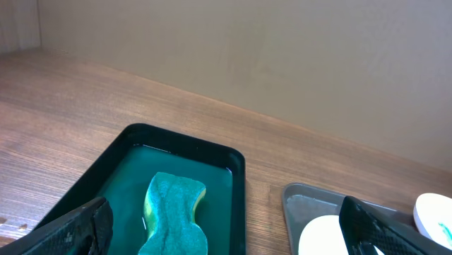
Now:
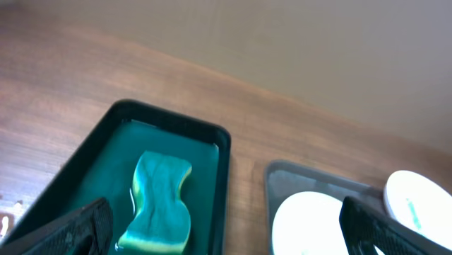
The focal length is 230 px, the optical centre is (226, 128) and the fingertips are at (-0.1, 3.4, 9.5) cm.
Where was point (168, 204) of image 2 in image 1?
[183, 225]
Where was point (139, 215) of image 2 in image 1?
[152, 237]
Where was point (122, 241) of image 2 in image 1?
out of view
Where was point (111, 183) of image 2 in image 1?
[122, 206]
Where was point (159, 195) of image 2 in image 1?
[173, 216]
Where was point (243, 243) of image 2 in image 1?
out of view
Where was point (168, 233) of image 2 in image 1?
out of view
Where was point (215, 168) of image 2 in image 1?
[230, 191]
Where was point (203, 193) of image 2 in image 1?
[217, 220]
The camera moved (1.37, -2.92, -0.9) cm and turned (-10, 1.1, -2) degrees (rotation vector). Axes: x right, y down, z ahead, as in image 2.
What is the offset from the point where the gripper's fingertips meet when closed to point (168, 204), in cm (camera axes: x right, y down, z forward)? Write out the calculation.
Same point in image 1: (183, 225)
Lens distortion: small
Corrected for the turn = (183, 225) rotated by (10, -1.1, 2) degrees = (178, 179)
Parallax in y = 179 − 204 = -25 px
Pixels from centre = 179 − 128 = 51 px
Depth = (focal length × move down − pixels from centre × move ahead) ÷ parallax = (230 × (-2.92) − 51 × (-0.9)) ÷ (-25) = (-671.6 − (-45.9)) ÷ (-25) = -625.7 ÷ (-25) = 25.0 cm
Right of the camera = (x − centre x) × depth ÷ focal length = (168 − 226) × 25.0 ÷ 230 = -6.3 cm
Down from the camera = (y − centre y) × depth ÷ focal length = (204 − 128) × 25.0 ÷ 230 = 8.3 cm
From the fingertips = (right, down, depth) − fingertips = (-6.3, 8.3, 25.0) − (-0.1, 3.4, 9.5) = (-6.2, 4.9, 15.5) cm
Between the fingers? no
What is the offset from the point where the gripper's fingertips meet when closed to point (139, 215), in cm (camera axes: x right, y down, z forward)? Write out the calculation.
Same point in image 1: (152, 237)
Lens distortion: small
Corrected for the turn = (152, 237) rotated by (10, -1.1, 2) degrees = (149, 189)
Parallax in y = 189 − 215 = -26 px
Pixels from centre = 189 − 128 = 61 px
Depth = (focal length × move down − pixels from centre × move ahead) ÷ parallax = (230 × (-2.92) − 61 × (-0.9)) ÷ (-26) = (-671.6 − (-54.9)) ÷ (-26) = -616.7 ÷ (-26) = 23.7 cm
Right of the camera = (x − centre x) × depth ÷ focal length = (139 − 226) × 23.7 ÷ 230 = -9.0 cm
Down from the camera = (y − centre y) × depth ÷ focal length = (215 − 128) × 23.7 ÷ 230 = 9.0 cm
From the fingertips = (right, down, depth) − fingertips = (-9.0, 9.0, 23.7) − (-0.1, 3.4, 9.5) = (-8.9, 5.6, 14.2) cm
Between the fingers? no
